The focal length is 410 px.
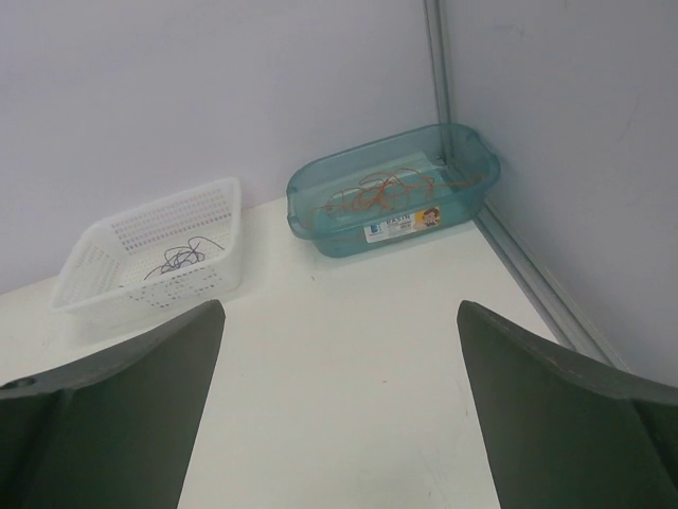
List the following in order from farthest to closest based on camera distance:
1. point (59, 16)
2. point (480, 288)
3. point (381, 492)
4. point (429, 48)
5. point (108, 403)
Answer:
1. point (429, 48)
2. point (59, 16)
3. point (480, 288)
4. point (381, 492)
5. point (108, 403)

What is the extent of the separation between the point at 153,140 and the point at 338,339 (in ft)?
1.778

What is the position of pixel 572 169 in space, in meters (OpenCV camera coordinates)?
(0.278, -0.109, 0.490)

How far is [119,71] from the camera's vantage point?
71.8 cm

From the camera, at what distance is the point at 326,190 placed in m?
0.864

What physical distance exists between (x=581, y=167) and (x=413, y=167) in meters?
0.437

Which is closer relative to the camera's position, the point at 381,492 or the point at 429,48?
the point at 381,492

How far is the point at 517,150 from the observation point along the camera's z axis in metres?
0.617

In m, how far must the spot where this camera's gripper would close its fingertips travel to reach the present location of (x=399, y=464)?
0.384

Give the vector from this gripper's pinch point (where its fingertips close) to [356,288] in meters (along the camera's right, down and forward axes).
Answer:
(0.028, 0.029, 0.524)

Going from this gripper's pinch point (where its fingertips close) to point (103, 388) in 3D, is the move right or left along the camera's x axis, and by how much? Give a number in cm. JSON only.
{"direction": "left", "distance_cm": 4.2}

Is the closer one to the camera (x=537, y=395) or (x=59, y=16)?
(x=537, y=395)

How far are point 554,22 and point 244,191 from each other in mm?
654

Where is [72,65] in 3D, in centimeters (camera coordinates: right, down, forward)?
(-45.8, -33.3, 70.0)

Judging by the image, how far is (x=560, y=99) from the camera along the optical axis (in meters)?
0.472

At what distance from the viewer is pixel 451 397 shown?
0.501m

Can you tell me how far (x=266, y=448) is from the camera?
51.9 centimetres

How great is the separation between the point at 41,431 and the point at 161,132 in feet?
2.763

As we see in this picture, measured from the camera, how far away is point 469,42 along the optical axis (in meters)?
0.667

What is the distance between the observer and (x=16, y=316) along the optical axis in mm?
887

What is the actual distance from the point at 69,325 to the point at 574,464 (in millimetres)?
943

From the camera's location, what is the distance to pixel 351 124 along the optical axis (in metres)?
0.856

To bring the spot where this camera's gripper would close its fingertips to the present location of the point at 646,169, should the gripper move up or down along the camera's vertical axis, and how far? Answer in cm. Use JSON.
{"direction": "up", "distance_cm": 10.1}

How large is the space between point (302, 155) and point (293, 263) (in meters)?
0.259

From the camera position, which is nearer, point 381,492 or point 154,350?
point 154,350

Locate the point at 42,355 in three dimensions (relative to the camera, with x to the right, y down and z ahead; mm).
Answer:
(-558, 179, 768)

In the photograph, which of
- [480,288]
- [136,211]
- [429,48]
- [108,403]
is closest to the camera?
[108,403]
